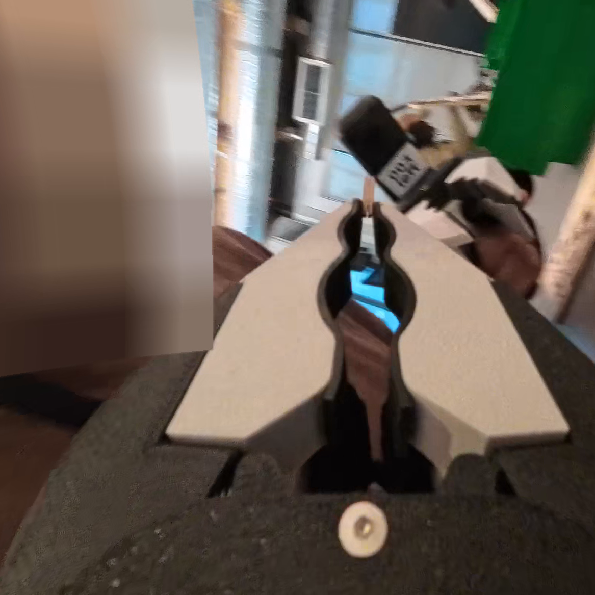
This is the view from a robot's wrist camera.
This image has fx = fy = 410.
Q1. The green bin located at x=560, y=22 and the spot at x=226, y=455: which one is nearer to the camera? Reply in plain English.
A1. Closer: the spot at x=226, y=455

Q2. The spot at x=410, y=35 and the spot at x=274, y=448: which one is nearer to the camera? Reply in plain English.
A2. Closer: the spot at x=274, y=448

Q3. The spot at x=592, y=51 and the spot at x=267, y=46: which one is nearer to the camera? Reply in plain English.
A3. Closer: the spot at x=592, y=51

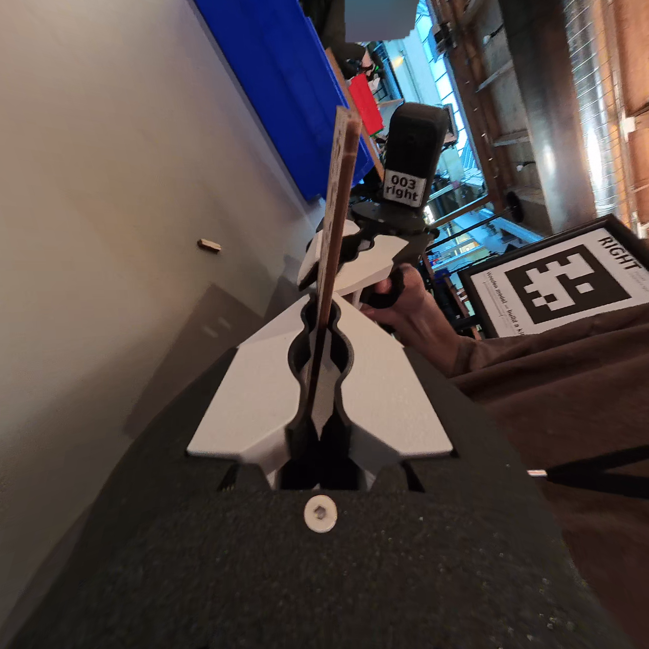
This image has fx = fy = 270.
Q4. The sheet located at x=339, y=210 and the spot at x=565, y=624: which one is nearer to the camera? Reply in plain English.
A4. Closer: the spot at x=565, y=624

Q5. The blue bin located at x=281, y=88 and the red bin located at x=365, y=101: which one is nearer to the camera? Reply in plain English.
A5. Closer: the blue bin

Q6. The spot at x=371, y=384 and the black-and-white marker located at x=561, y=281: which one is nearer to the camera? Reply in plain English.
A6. Closer: the spot at x=371, y=384

